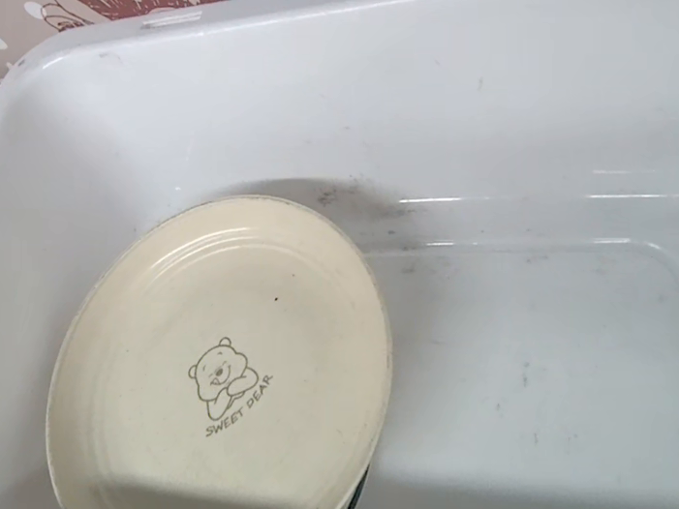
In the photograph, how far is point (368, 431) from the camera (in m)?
0.308

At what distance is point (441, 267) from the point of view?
15.55 inches

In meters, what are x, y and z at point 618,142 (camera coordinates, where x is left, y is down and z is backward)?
(-0.147, -0.057, -0.358)

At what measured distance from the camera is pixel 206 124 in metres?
0.390

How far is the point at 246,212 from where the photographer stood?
376 mm

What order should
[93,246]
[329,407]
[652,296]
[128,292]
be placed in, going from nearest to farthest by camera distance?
1. [329,407]
2. [652,296]
3. [128,292]
4. [93,246]

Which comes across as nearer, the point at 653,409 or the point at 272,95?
the point at 653,409

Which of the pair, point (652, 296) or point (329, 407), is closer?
point (329, 407)

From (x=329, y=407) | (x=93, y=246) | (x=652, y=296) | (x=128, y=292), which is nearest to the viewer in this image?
(x=329, y=407)

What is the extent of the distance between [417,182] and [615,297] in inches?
4.92

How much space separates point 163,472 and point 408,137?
21.9 cm

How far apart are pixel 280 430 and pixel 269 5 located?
0.204 metres

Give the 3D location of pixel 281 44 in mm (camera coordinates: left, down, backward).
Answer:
(32, -104, -335)

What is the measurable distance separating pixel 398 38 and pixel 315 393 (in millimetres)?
173

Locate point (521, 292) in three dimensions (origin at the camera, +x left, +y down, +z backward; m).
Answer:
(-0.100, 0.019, -0.376)

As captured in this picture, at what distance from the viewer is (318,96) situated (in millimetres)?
363

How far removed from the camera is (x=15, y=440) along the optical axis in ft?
1.147

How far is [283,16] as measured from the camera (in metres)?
0.323

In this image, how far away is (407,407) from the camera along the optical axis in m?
0.362

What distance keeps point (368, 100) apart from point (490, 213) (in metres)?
0.101

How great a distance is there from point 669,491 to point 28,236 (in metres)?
0.348

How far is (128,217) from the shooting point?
43.9cm

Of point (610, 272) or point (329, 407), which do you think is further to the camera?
point (610, 272)
